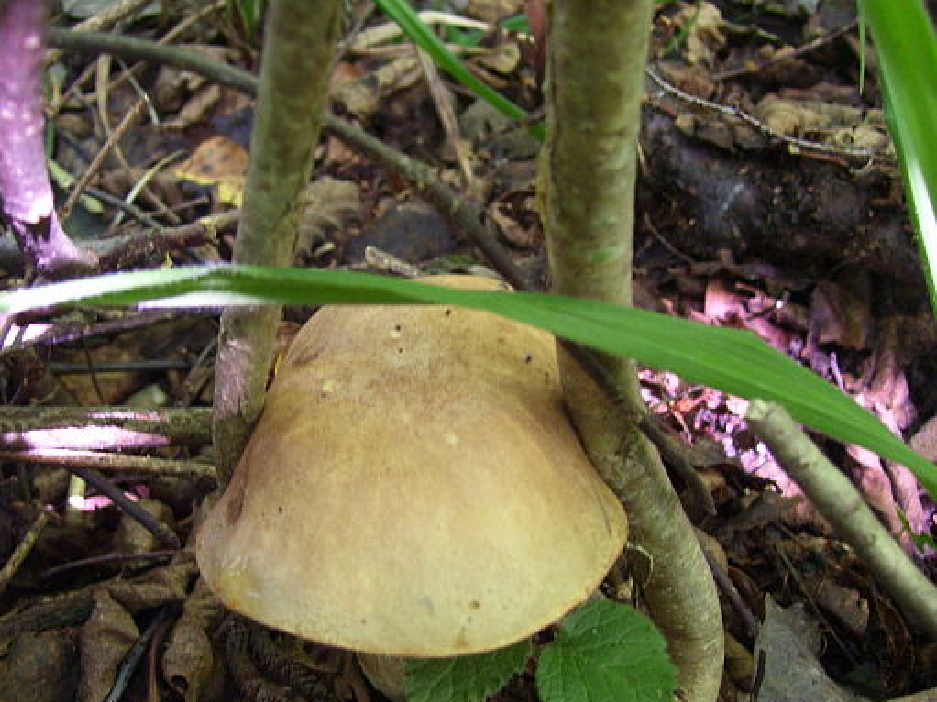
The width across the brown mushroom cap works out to 106 millimetres.
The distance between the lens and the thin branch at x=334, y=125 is 357 millimetres.
